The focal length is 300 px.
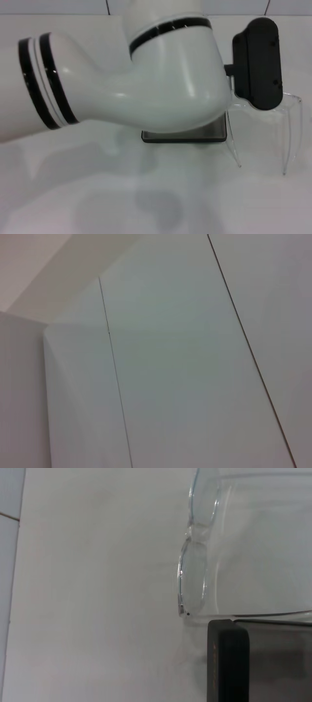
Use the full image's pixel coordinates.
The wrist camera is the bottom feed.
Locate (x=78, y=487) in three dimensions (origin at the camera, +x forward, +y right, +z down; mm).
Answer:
(373, -93, -123)

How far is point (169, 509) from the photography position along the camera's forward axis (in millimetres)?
307

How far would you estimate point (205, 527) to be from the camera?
0.28 m

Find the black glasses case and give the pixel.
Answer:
(226,663)

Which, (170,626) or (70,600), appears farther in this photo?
(70,600)

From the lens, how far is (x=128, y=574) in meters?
0.32

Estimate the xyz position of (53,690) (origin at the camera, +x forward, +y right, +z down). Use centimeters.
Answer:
(34.9, -11.6, 12.1)

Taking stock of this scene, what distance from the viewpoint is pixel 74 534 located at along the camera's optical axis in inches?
14.36

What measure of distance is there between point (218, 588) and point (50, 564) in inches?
8.65

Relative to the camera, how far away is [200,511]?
0.29 metres

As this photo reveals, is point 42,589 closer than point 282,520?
No

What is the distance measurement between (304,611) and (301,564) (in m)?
0.04

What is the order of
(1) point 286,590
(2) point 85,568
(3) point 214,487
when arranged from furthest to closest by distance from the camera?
(2) point 85,568
(3) point 214,487
(1) point 286,590

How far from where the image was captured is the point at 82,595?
0.34m

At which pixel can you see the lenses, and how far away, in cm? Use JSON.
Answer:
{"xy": [194, 572], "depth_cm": 28.4}

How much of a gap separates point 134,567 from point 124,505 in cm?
7.5

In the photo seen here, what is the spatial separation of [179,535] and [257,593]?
0.10 m

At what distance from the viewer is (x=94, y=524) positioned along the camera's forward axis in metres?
0.35

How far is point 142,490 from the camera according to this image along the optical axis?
0.33 metres
